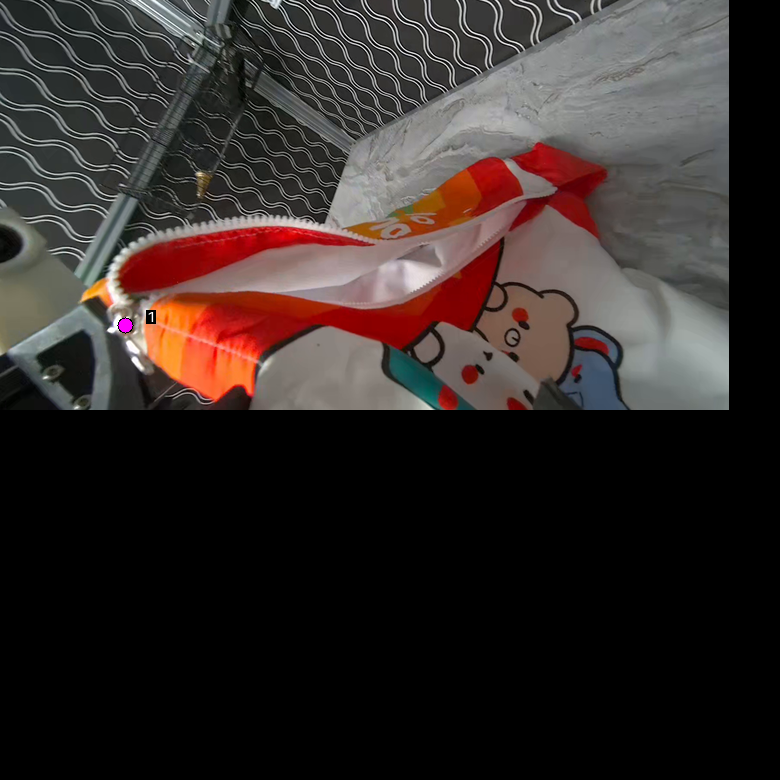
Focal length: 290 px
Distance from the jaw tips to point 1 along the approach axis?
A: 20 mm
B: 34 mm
B
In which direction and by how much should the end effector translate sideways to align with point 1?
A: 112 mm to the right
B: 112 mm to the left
B
